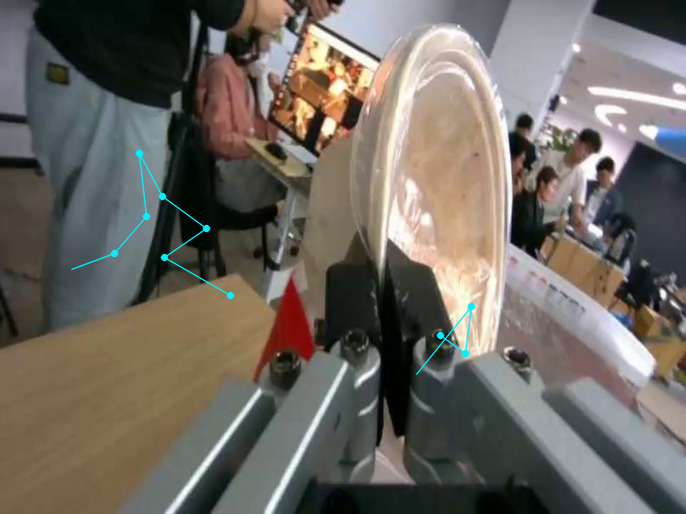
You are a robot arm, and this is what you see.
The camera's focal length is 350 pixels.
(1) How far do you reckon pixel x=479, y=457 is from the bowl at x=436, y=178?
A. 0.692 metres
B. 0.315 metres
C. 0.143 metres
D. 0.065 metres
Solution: C
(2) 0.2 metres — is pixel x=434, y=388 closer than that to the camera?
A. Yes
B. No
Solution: A
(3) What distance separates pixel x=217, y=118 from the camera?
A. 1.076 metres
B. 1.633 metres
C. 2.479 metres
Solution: B
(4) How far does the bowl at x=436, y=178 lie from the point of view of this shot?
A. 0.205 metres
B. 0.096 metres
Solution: A
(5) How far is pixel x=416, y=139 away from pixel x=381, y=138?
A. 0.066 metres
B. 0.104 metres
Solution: A
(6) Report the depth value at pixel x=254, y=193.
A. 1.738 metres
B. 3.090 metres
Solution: A
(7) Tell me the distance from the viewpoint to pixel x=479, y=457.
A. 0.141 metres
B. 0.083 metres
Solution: B
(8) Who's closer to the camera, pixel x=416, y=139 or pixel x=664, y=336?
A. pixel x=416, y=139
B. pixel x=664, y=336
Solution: A
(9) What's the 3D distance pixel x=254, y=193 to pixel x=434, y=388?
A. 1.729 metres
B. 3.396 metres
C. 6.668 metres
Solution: A
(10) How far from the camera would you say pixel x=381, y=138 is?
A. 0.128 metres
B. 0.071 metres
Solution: A
